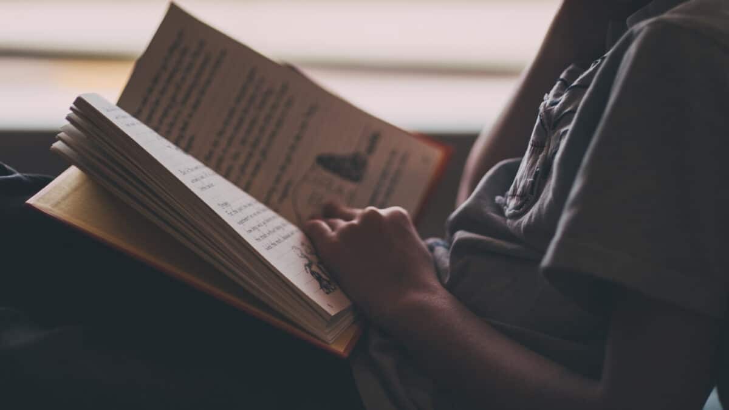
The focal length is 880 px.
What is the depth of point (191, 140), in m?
0.570
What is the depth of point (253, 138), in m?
0.580
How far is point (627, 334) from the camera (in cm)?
38.6
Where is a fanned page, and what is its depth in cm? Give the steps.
Pixel: (232, 208)
Opposite edges: (85, 94), (350, 304)
Size in the image = sqrt((350 - 85)^2 + (304 - 94)^2) = 338 px
Actual size: about 18.0 cm
Distance from the camera = focal length * actual size / size in the image = 880 * 18.0 / 338 = 46.9 cm
